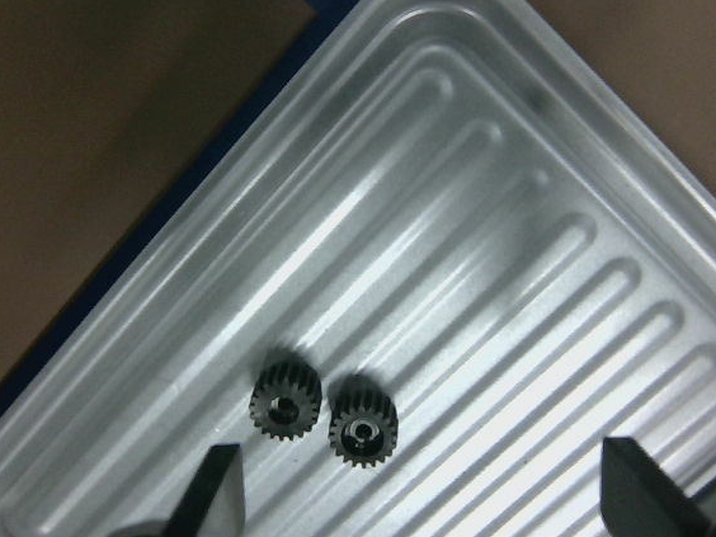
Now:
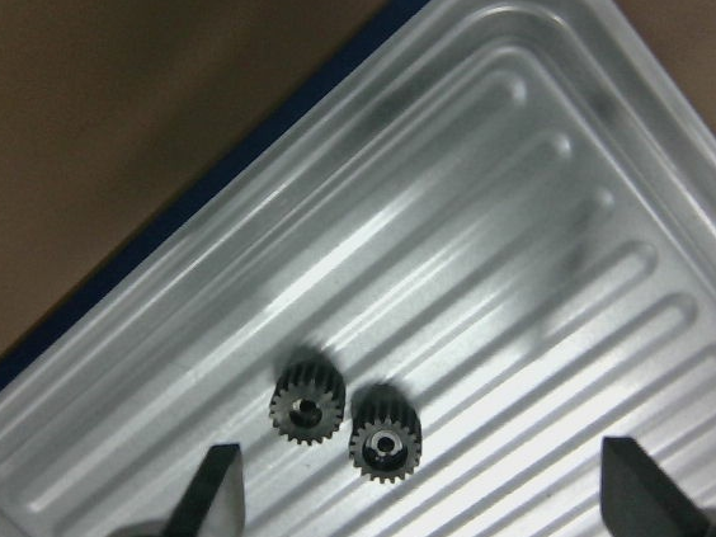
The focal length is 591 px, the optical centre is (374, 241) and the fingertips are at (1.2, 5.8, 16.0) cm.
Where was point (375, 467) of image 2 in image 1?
[356, 453]
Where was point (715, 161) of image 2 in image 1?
[634, 131]
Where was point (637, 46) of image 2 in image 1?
[548, 32]
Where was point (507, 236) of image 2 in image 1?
[453, 223]
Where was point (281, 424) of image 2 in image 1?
[262, 423]
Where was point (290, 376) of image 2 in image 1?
[265, 377]
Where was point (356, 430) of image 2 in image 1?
[333, 421]
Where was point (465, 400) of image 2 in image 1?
[436, 380]
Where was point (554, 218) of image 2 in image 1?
[495, 201]
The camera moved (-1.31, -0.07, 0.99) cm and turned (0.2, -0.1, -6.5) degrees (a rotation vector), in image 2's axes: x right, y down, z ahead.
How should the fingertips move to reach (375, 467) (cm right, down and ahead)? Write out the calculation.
Match in image 1: (356, 453)
Lens distortion: small
With the camera's turn undone = (356, 453) rotated by (-0.2, 0.1, 6.5) degrees = (333, 452)
Disparity in x = 333 - 375 = -42 px
Pixels from centre = 333 - 374 = -41 px
Depth = (focal length × move right - pixels from centre × move ahead) / disparity = (591 × (-1.31) - (-41) × 0.99) / (-42) = (-774.21 - (-40.59)) / (-42) = -733.62 / (-42) = 17.5 cm
Right of the camera = (x - centre x) × depth / focal length = (375 - 374) × 17.5 / 591 = 0.0 cm
Down from the camera = (y - centre y) × depth / focal length = (467 - 241) × 17.5 / 591 = 6.7 cm
Offset = (right, down, depth) - fingertips = (0.0, 6.7, 17.5) - (1.2, 5.8, 16.0) = (-1.2, 0.9, 1.5) cm
Between the fingers? maybe
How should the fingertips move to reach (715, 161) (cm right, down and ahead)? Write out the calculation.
Match in image 1: (634, 131)
Lens distortion: small
With the camera's turn undone = (634, 131) rotated by (-0.2, 0.1, 6.5) degrees = (646, 163)
Disparity in x = 646 - 715 = -69 px
Pixels from centre = 646 - 374 = 272 px
Depth = (focal length × move right - pixels from centre × move ahead) / disparity = (591 × (-1.31) - 272 × 0.99) / (-69) = (-774.21 - 269.28) / (-69) = -1043.49 / (-69) = 15.1 cm
Right of the camera = (x - centre x) × depth / focal length = (715 - 374) × 15.1 / 591 = 8.7 cm
Down from the camera = (y - centre y) × depth / focal length = (161 - 241) × 15.1 / 591 = -2.0 cm
Offset = (right, down, depth) - fingertips = (8.7, -2.0, 15.1) - (1.2, 5.8, 16.0) = (7.5, -7.8, -0.9) cm
Between the fingers? no
